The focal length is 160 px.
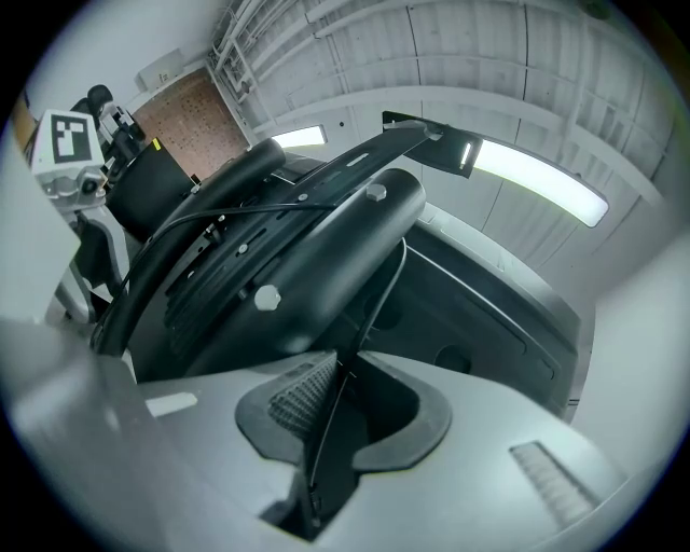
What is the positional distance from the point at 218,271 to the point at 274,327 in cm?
13.2

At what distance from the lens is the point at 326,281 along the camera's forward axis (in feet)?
0.277

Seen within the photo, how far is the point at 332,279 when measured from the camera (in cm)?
8.6

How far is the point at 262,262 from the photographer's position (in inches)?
5.74

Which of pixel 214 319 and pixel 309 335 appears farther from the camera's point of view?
pixel 214 319

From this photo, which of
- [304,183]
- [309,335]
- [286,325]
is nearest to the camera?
[286,325]

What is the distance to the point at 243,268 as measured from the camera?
14.4cm

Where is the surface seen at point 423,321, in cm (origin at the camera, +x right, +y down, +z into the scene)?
(5.5, 3.6, 11.3)

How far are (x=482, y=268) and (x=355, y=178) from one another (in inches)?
9.28

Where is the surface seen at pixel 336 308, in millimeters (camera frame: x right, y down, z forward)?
(-8, 24, 107)

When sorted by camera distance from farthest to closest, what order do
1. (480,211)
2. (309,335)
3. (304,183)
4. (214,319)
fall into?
1. (480,211)
2. (304,183)
3. (214,319)
4. (309,335)

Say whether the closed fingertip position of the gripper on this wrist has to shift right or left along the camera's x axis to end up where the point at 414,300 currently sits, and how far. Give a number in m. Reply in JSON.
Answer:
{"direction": "right", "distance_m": 0.058}

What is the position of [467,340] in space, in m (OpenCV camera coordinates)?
(0.089, 0.051, 0.102)

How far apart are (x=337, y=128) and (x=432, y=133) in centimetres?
188.2

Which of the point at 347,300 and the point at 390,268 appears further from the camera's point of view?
the point at 390,268

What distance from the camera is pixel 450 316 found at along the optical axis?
111 millimetres

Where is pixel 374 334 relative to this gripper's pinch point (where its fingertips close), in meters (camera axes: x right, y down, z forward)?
(0.026, -0.007, 0.009)

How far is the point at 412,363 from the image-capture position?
7.8 cm

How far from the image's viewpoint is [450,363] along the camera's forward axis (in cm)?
10.2

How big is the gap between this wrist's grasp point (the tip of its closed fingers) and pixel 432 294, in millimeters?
83

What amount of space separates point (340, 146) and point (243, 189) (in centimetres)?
206.5

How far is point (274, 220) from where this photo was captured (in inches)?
6.61

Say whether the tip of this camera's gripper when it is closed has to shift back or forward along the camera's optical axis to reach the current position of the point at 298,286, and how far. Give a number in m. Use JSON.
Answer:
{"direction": "back", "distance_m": 0.025}

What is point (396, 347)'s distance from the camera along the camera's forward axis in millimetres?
107

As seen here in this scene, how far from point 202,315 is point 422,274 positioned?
0.212 m

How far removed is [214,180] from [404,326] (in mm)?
279
